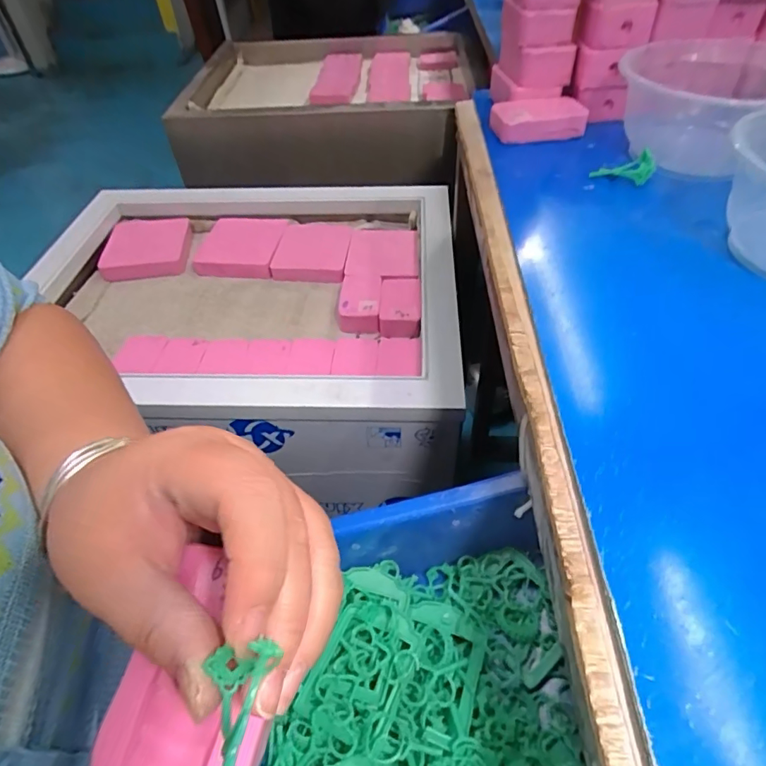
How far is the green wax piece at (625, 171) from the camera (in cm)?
36.1
